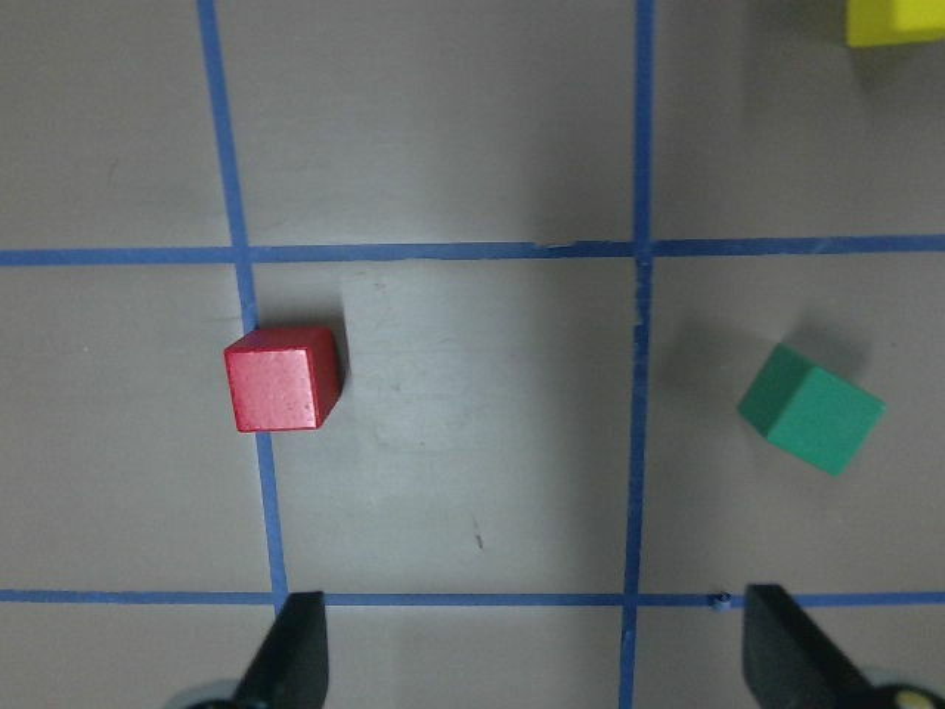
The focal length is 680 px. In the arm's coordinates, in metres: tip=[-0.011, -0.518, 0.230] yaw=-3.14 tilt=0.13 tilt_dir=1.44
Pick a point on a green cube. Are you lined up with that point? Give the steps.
Green cube: at (808, 412)
Spot straight below the gripper: (506, 346)
Error right in the picture ~ 0.164 m
Error up in the picture ~ -0.027 m
Picture right, in the arm's axes = (cos(yaw), sin(yaw)) = (cos(-3.14), sin(-3.14)) = (-1.000, -0.002)
Picture up, in the arm's axes = (-sin(yaw), cos(yaw)) = (0.002, -1.000)
Move = error right * picture right + error up * picture up = 0.164 * (-1.000, -0.002) + (-0.027) * (0.002, -1.000) = (-0.164, 0.027) m
New position = tip + move = (-0.011, -0.518) + (-0.164, 0.027) = (-0.175, -0.491) m
Distance to move = sqrt((-0.164)**2 + 0.027**2) = 0.166 m
Lined up (within 0.02 m)? 0.166 >= 0.02, so no
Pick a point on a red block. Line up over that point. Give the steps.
Red block: at (281, 368)
Spot straight below the gripper: (506, 346)
Error right in the picture ~ -0.125 m
Error up in the picture ~ 0.000 m
Picture right, in the arm's axes = (cos(yaw), sin(yaw)) = (cos(-3.14), sin(-3.14)) = (-1.000, -0.002)
Picture up, in the arm's axes = (-sin(yaw), cos(yaw)) = (0.002, -1.000)
Move = error right * picture right + error up * picture up = -0.125 * (-1.000, -0.002) + 0.000 * (0.002, -1.000) = (0.125, 0.000) m
New position = tip + move = (-0.011, -0.518) + (0.125, 0.000) = (0.114, -0.518) m
Distance to move = sqrt(0.125**2 + 0.000**2) = 0.125 m
Lined up before the move (within 0.02 m)? 0.125 >= 0.02, so no
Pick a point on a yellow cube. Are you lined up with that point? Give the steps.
Yellow cube: at (888, 28)
Spot straight below the gripper: (506, 346)
Error right in the picture ~ 0.186 m
Error up in the picture ~ 0.168 m
Picture right, in the arm's axes = (cos(yaw), sin(yaw)) = (cos(-3.14), sin(-3.14)) = (-1.000, -0.002)
Picture up, in the arm's axes = (-sin(yaw), cos(yaw)) = (0.002, -1.000)
Move = error right * picture right + error up * picture up = 0.186 * (-1.000, -0.002) + 0.168 * (0.002, -1.000) = (-0.186, -0.168) m
New position = tip + move = (-0.011, -0.518) + (-0.186, -0.168) = (-0.197, -0.686) m
Distance to move = sqrt((-0.186)**2 + (-0.168)**2) = 0.251 m
Lined up (within 0.02 m)? 0.251 >= 0.02, so no
